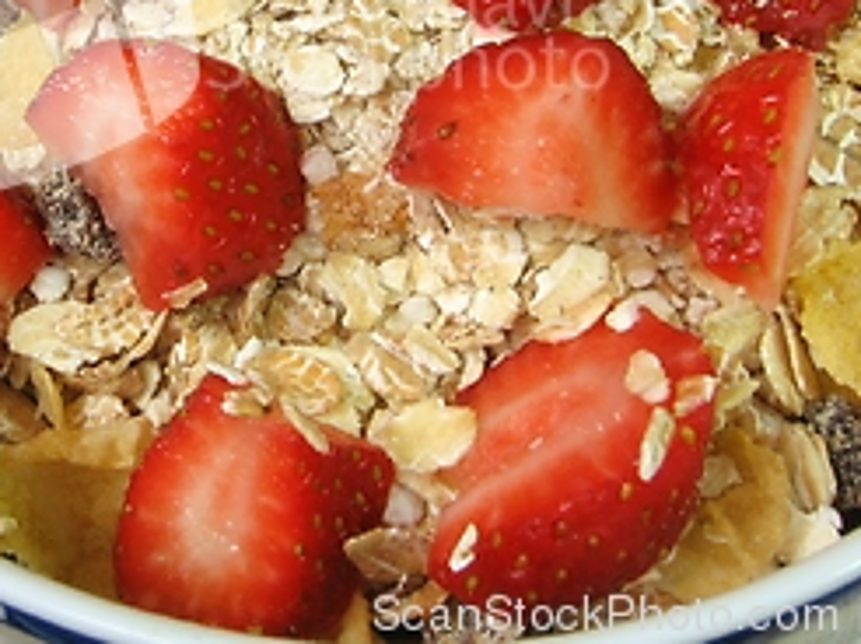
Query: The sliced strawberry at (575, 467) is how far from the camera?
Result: 23.2 cm
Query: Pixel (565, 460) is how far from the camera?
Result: 23.2 cm
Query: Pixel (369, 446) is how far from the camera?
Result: 24.3 cm
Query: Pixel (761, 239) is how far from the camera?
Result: 24.5 cm
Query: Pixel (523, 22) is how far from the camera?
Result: 25.8 cm
